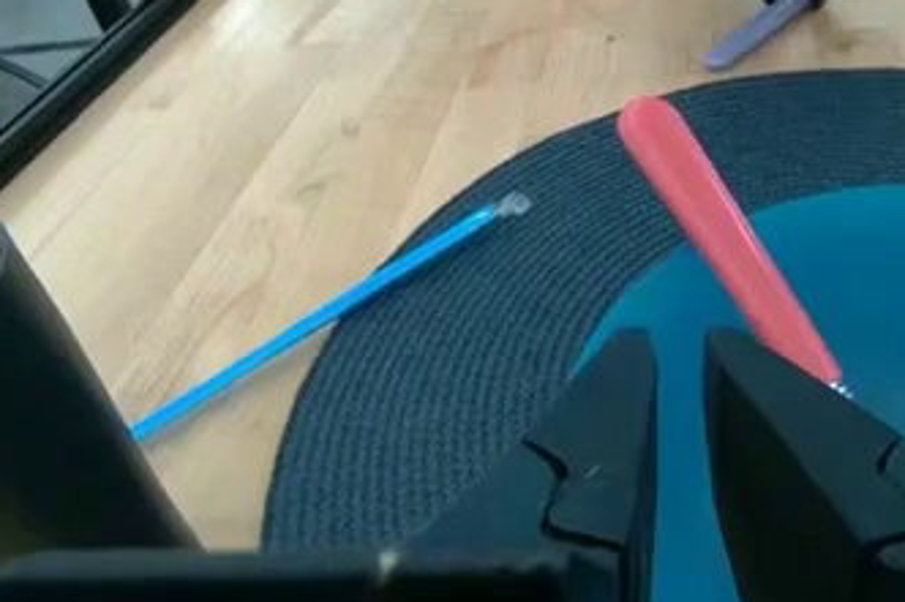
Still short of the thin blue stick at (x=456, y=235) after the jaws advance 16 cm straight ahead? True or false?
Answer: true
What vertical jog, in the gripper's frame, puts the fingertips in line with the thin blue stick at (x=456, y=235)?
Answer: down 8.3 cm
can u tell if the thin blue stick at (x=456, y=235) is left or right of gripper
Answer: left
